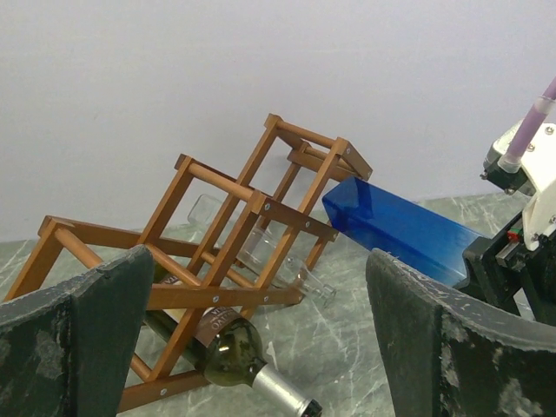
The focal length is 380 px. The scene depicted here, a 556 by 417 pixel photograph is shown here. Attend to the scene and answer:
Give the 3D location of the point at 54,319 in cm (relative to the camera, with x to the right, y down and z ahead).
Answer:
(-4.7, 2.3, 7.8)

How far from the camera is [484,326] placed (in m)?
0.075

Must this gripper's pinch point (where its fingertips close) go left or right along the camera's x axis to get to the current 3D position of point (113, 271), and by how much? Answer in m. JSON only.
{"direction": "left", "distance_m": 0.041}

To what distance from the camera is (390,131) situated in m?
0.681

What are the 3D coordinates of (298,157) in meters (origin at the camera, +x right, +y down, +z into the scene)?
(0.032, -0.079, 0.588)

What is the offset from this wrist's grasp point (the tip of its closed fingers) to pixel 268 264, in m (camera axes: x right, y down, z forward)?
(-0.004, 0.050, 0.308)

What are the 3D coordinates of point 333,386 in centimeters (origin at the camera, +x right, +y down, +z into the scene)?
(6.8, 21.7, 45.6)

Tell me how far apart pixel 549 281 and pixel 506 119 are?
0.559m

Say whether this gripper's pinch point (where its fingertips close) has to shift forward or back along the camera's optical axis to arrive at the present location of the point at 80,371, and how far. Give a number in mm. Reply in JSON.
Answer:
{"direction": "back", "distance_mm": 60}

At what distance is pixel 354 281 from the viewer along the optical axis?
0.596 metres

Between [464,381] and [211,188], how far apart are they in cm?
62.0

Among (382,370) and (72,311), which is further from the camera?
(382,370)

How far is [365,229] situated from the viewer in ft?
1.506

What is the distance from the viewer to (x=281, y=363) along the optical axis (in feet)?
1.571

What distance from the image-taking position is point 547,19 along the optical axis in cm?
61.6

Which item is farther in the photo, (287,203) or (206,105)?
(287,203)

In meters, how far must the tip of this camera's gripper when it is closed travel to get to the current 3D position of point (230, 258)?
0.225

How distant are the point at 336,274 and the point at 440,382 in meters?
0.527

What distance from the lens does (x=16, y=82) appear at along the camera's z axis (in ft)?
1.714

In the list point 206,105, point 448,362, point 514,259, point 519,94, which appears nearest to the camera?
point 448,362

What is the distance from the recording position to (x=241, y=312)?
443 millimetres

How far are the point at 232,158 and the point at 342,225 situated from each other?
247 mm

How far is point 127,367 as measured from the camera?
0.396 feet

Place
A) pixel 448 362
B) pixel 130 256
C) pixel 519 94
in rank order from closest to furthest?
1. pixel 448 362
2. pixel 130 256
3. pixel 519 94

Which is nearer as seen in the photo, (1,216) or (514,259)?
(514,259)

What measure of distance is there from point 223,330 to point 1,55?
477 mm

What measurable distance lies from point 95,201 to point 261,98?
0.337m
